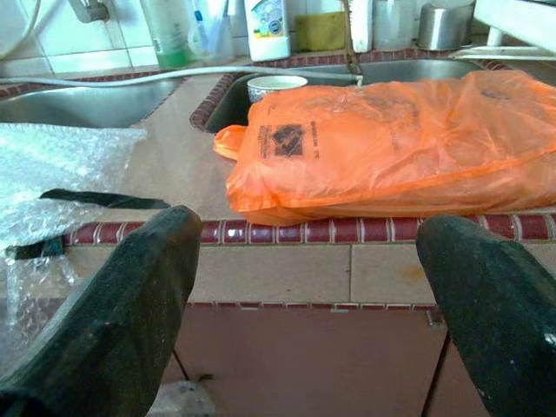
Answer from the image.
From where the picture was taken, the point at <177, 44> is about 27.3 inches away.
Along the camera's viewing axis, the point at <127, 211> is 11.0 inches out.
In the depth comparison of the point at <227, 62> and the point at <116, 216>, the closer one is the point at <116, 216>.
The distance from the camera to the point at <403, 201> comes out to 8.9 inches.
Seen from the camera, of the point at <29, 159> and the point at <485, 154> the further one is the point at <29, 159>.
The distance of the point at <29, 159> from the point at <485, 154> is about 15.6 inches.
